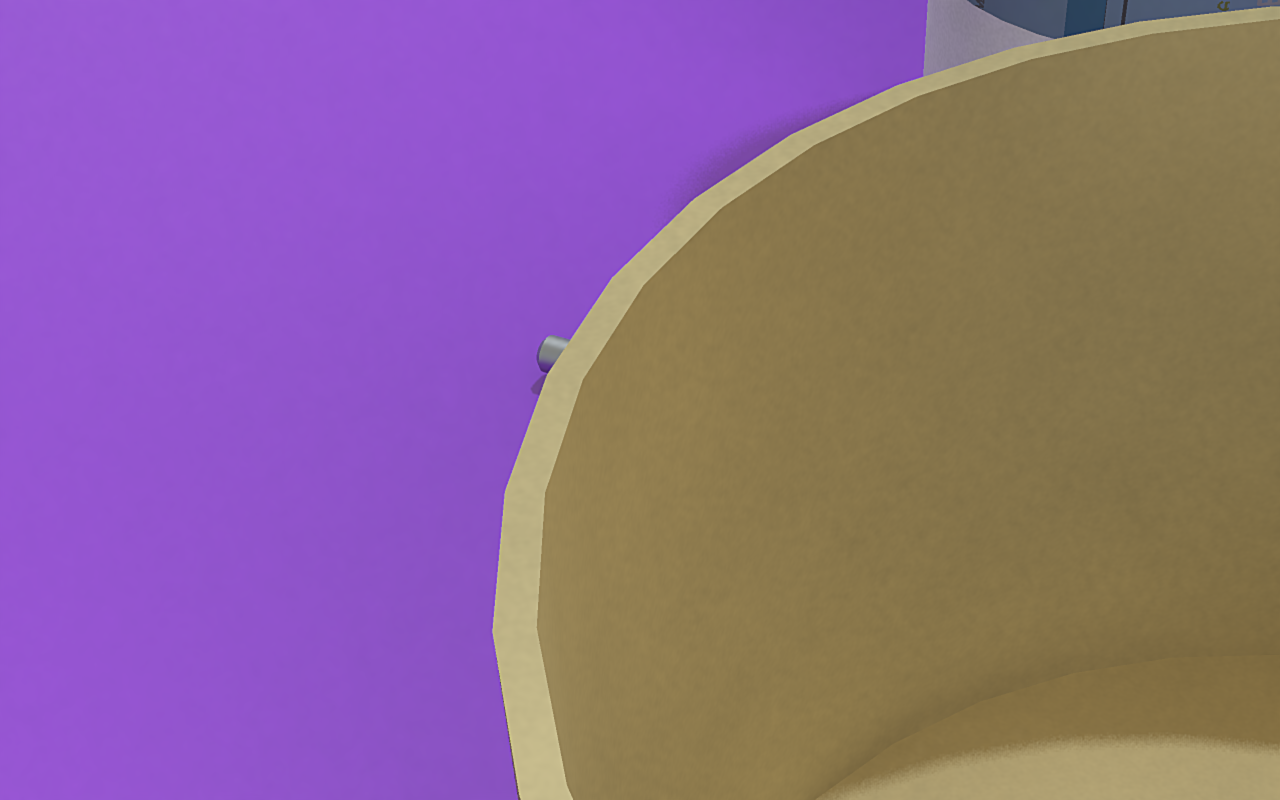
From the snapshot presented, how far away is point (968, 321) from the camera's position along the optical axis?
0.21 metres

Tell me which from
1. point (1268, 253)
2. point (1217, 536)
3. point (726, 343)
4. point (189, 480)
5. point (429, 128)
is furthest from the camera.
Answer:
point (429, 128)

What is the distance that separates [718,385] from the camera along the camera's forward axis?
180 mm

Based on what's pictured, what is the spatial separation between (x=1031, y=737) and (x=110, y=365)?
0.17 m

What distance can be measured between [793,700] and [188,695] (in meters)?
0.09

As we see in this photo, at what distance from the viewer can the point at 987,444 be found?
0.717 ft

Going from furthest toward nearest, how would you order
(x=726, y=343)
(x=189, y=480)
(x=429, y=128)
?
(x=429, y=128) → (x=189, y=480) → (x=726, y=343)

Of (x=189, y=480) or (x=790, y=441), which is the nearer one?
(x=790, y=441)

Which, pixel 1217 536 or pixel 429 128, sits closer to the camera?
pixel 1217 536

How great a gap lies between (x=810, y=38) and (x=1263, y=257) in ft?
0.68

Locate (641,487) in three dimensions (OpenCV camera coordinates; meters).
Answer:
(0.000, 0.008, 0.169)

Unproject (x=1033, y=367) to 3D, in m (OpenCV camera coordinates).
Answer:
(0.045, -0.004, 0.215)

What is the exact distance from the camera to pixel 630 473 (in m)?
0.17

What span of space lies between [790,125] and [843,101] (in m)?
0.01

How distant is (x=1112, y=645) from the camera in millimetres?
246

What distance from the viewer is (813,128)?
181mm

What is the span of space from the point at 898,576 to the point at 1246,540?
0.160 feet

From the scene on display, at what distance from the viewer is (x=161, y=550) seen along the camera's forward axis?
28.0 centimetres

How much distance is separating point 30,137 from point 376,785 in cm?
19.9

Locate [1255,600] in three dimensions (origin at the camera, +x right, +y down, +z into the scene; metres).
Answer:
(0.080, 0.026, 0.243)

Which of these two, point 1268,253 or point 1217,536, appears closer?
point 1268,253

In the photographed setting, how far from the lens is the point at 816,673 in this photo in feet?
0.72

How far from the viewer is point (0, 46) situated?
16.53 inches
